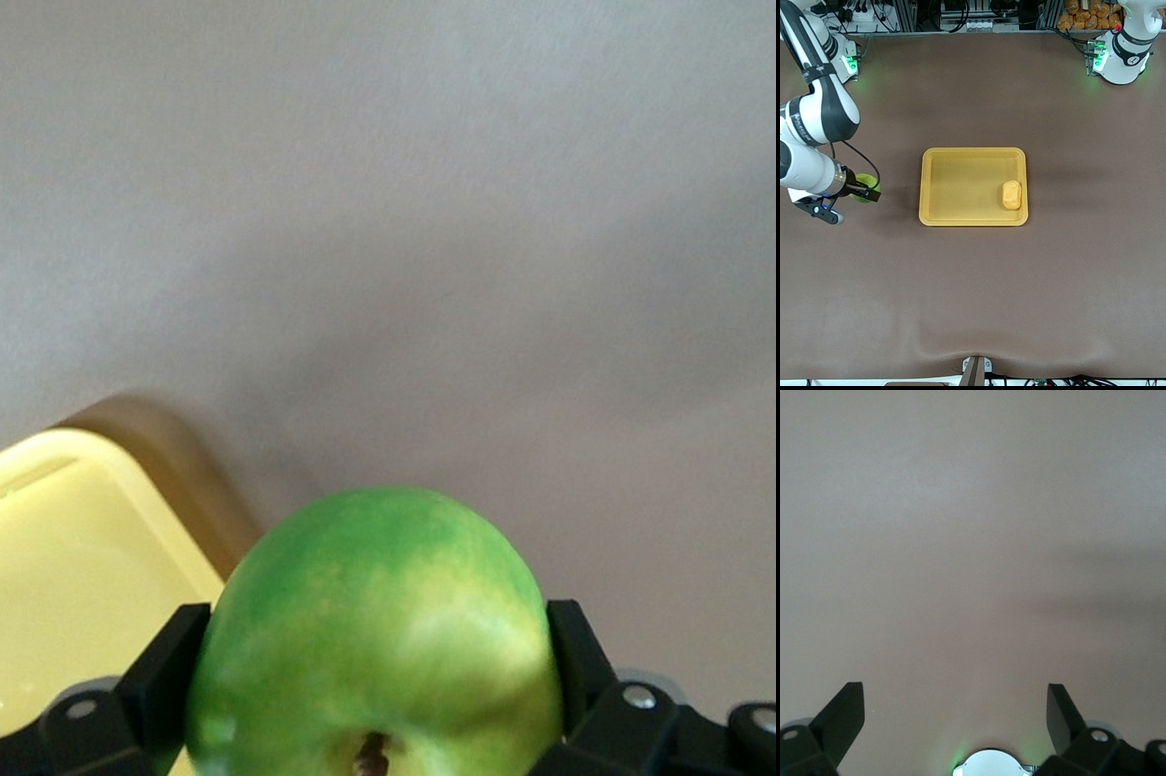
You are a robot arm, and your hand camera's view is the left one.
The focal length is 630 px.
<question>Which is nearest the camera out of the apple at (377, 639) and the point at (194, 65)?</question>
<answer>The apple at (377, 639).</answer>
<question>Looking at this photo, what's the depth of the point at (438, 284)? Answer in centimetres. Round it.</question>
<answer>Around 28 cm.</answer>
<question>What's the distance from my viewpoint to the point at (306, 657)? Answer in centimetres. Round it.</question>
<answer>Around 11 cm.</answer>
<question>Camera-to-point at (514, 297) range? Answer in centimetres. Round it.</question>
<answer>Around 28 cm.</answer>
